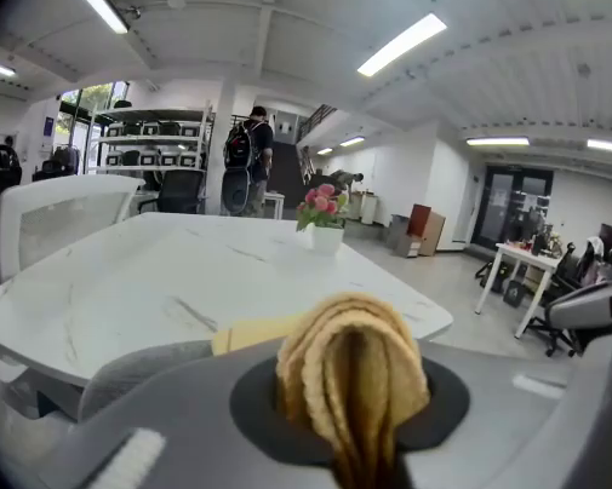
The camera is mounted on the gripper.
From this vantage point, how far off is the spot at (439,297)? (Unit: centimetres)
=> I'd say 172.7 centimetres.
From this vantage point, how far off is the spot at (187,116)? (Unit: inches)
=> About 86.8 inches from the camera.
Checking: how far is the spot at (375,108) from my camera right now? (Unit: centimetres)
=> 299.7 centimetres or so.
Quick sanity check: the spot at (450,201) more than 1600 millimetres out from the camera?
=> Yes
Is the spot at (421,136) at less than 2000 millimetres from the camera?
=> No
